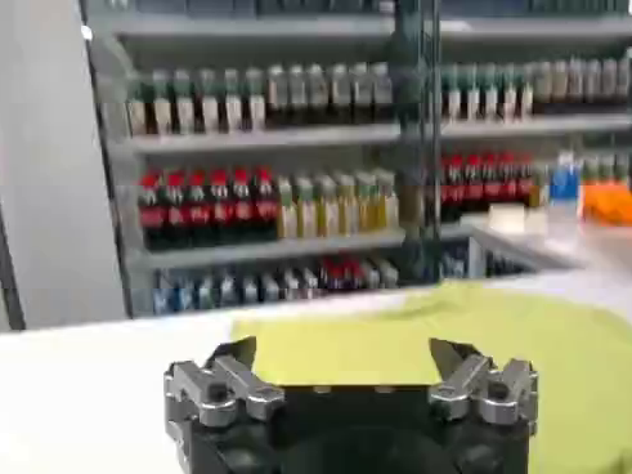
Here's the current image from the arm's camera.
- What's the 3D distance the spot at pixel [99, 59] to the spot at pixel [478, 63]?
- 1.22 m
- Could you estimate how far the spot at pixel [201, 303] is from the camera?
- 1.39 m
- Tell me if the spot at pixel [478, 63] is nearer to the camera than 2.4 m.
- Yes
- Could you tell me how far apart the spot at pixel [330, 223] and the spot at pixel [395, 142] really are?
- 0.37 m
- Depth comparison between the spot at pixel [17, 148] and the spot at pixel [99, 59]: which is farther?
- The spot at pixel [17, 148]
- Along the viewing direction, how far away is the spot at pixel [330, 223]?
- 1.44 m
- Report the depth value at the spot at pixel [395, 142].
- 1.50 m
